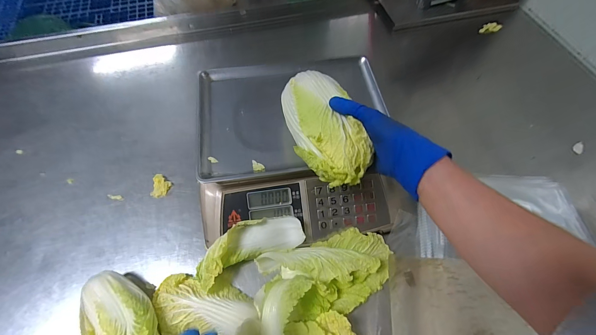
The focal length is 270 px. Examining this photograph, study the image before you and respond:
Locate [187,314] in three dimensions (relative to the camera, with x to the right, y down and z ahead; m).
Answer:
(-0.165, 0.220, 0.406)

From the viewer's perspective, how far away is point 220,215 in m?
0.446

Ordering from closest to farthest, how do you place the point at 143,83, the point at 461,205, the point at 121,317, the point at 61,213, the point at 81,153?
the point at 461,205, the point at 121,317, the point at 61,213, the point at 81,153, the point at 143,83

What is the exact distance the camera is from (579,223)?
1.614ft

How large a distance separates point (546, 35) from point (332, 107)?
91.3 cm

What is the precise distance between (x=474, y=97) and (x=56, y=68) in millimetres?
1460

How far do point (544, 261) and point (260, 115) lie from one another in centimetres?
42.3

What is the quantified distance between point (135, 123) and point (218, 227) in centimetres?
36.1

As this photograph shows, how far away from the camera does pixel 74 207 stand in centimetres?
51.8

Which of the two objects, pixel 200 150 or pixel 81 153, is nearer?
pixel 200 150

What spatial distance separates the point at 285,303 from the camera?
1.240 feet

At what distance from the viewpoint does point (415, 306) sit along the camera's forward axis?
0.441 m

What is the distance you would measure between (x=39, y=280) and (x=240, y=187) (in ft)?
1.207

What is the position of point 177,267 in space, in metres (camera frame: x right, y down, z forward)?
(-0.206, 0.171, 0.464)

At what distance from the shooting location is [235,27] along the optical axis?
78.5 cm

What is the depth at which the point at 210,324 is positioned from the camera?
0.400 meters

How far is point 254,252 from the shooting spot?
0.446m

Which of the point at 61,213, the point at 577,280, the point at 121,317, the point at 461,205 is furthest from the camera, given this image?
the point at 61,213

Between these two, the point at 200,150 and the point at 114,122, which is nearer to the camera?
the point at 200,150

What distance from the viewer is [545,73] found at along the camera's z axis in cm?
88.1

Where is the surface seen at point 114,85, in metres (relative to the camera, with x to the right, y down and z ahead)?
(-0.457, -0.204, 0.678)

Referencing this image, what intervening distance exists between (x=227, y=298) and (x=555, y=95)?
114.3 cm

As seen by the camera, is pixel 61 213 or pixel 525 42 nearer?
pixel 61 213
